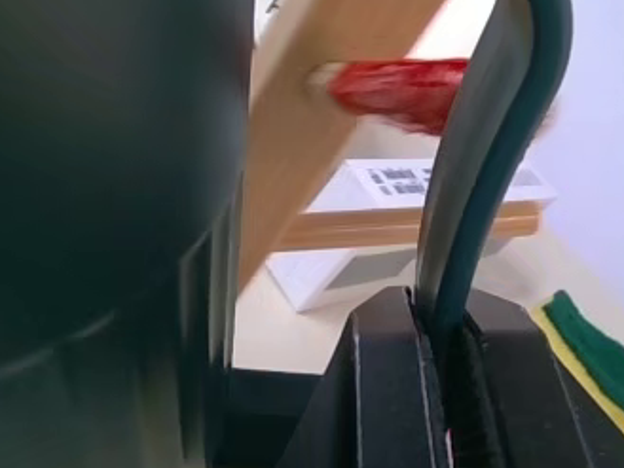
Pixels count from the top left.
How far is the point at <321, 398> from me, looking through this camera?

7.2 cm

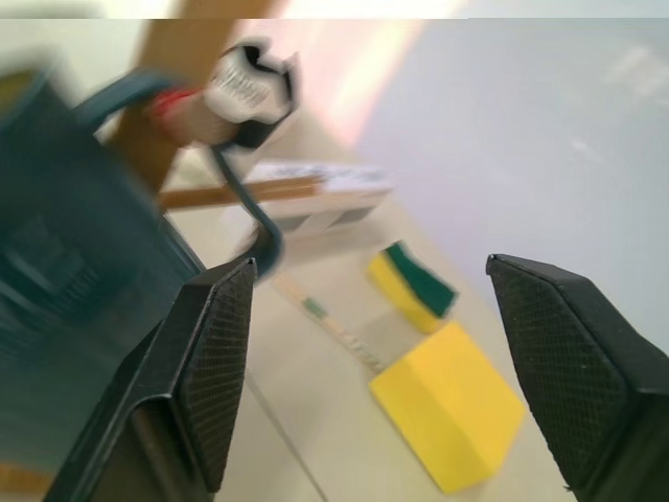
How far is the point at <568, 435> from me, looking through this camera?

7.0 cm

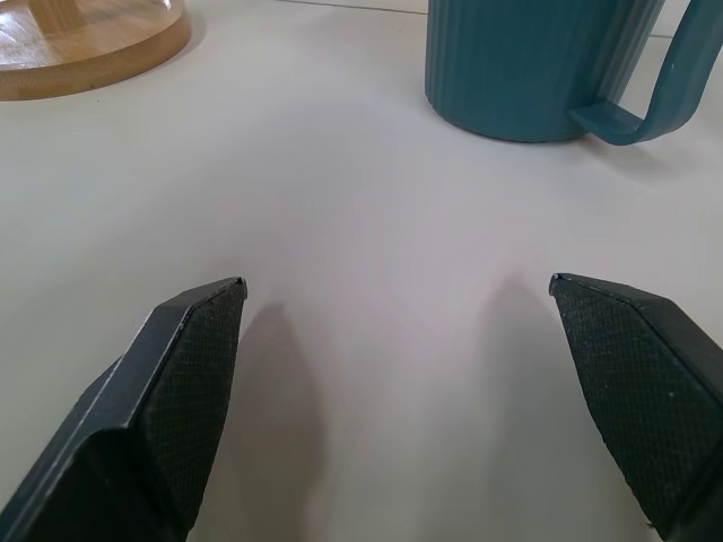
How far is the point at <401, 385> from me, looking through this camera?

10.3 cm

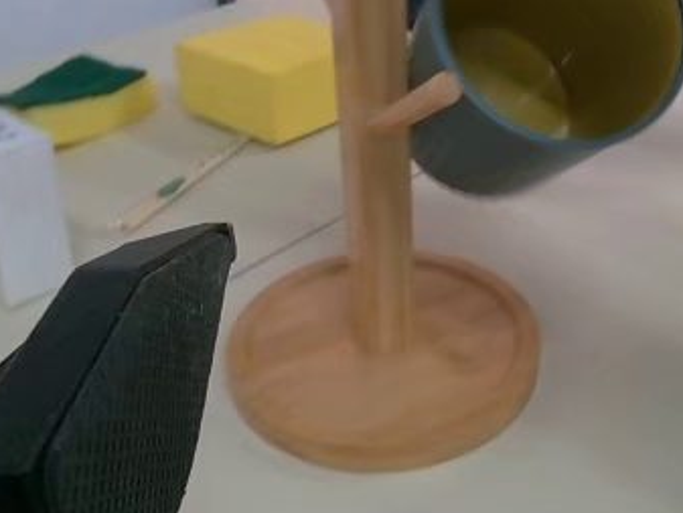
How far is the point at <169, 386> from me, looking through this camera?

8.3 cm

